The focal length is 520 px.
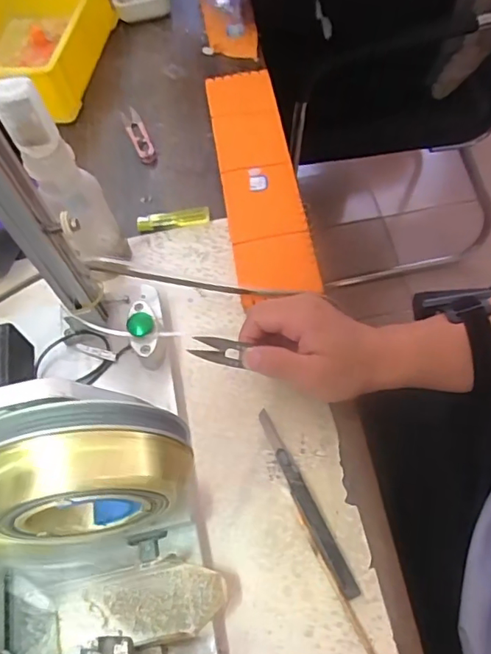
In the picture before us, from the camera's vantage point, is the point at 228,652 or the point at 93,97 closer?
the point at 228,652

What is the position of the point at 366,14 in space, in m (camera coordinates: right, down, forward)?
(0.178, -0.454, 0.798)

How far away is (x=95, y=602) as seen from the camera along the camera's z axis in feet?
1.178

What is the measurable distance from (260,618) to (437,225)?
1210 mm

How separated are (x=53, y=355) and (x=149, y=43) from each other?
19.10 inches

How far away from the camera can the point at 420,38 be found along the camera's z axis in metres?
0.813

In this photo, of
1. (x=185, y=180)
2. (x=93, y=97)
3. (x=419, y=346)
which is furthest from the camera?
(x=93, y=97)

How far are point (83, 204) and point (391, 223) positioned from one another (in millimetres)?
1042

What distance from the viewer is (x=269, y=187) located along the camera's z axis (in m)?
0.582

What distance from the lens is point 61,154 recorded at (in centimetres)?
46.1

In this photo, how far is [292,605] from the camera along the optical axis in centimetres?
37.4

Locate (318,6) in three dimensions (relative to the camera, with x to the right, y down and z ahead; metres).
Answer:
(0.107, -0.458, 0.790)

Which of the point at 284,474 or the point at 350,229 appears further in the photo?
the point at 350,229

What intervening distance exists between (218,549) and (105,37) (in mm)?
665

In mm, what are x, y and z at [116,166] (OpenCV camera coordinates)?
(-149, -184, 637)

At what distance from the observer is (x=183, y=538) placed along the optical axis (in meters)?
0.389

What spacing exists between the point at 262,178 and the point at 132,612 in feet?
1.458

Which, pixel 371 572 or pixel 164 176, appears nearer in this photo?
pixel 371 572

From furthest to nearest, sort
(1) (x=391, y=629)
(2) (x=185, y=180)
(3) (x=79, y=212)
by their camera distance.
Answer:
(2) (x=185, y=180), (3) (x=79, y=212), (1) (x=391, y=629)

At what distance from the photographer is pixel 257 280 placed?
1.709ft

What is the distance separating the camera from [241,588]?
38.2cm

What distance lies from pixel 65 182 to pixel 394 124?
701mm

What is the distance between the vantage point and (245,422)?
45.6cm
